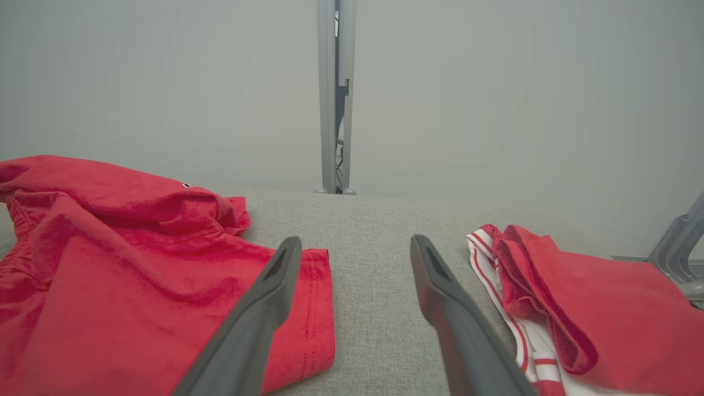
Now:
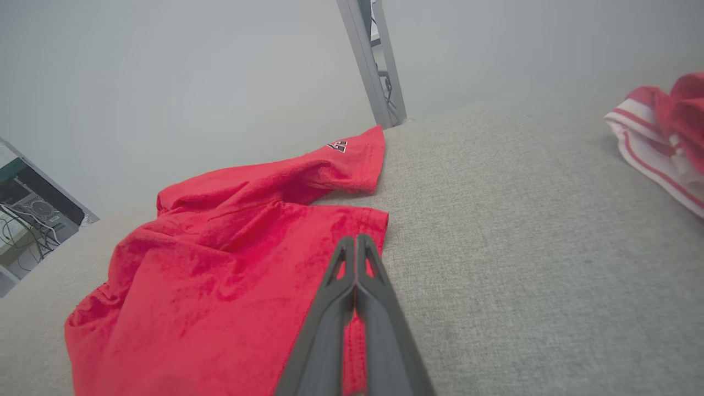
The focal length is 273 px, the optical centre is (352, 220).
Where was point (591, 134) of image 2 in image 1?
[459, 244]
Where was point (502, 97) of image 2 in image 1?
[416, 198]
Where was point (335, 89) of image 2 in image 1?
[295, 143]
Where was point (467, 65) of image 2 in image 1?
[404, 163]
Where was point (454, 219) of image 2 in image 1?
[356, 277]
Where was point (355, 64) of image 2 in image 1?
[318, 130]
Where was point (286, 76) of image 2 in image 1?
[256, 116]
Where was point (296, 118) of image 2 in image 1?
[252, 153]
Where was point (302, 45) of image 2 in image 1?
[279, 99]
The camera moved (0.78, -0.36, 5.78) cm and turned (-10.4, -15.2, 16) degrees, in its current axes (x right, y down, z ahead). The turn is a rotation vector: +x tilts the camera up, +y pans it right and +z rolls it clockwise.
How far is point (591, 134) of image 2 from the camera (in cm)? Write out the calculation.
Same point in image 1: (459, 244)
Lens distortion: too large to triangulate
Estimated depth ≈ 19.8 cm
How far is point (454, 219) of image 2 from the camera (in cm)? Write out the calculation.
Same point in image 1: (356, 277)
Lens distortion: small
Corrected for the turn = (356, 277) rotated by (10.4, 15.2, -16) degrees = (438, 215)
Shift in x = 438 − 454 = -16 px
Pixels from centre = 438 − 352 = 86 px
Depth = (focal length × move right − pixels from centre × move ahead) / shift = (273 × 0.78 − 86 × 5.78) / (-16) = (212.94 − 497.08) / (-16) = -284.14 / (-16) = 17.8 cm
